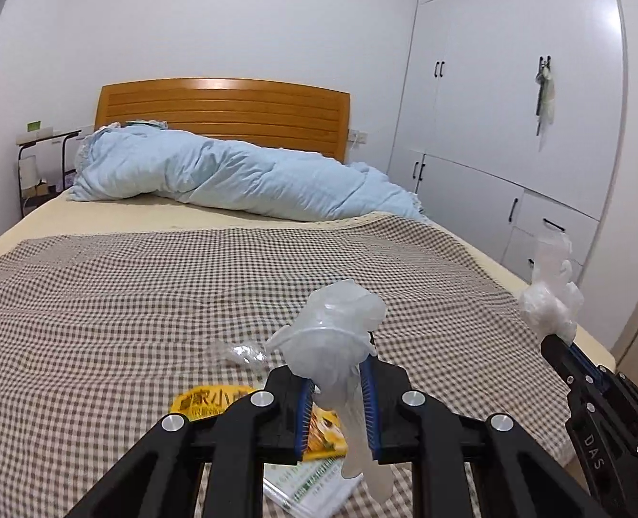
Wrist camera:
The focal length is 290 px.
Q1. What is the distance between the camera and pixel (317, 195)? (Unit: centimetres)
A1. 93.3 cm.

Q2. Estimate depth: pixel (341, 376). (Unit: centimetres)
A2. That's 9.2 cm.

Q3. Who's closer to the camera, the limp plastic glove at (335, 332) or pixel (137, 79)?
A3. Pretty sure it's the limp plastic glove at (335, 332).

